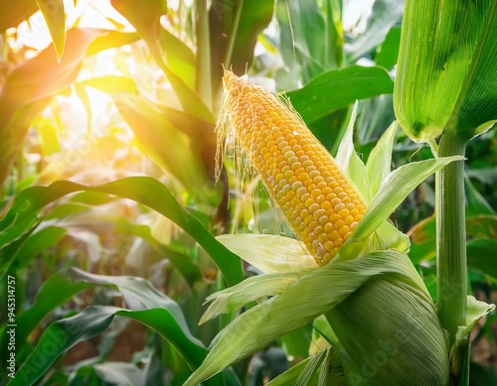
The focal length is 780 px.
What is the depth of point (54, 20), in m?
0.673
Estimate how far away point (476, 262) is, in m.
0.910
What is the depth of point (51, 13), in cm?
67.1
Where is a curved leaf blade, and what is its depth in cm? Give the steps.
Pixel: (339, 90)
Opposite edges: (292, 104), (388, 74)
Size in pixels = sqrt((388 - 292)^2 + (104 - 74)^2) = 101 px
Actual size ≈ 11.7 cm
Distance = focal length * actual size / size in pixels = 780 * 11.7 / 101 = 90.4 cm
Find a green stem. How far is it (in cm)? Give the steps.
Pixel: (452, 246)
Opposite edges: (448, 129), (454, 383)
Size in pixels = sqrt((454 - 448)^2 + (383 - 129)^2) = 254 px
Actual size ≈ 21.0 cm
Distance = focal length * actual size / size in pixels = 780 * 21.0 / 254 = 64.5 cm
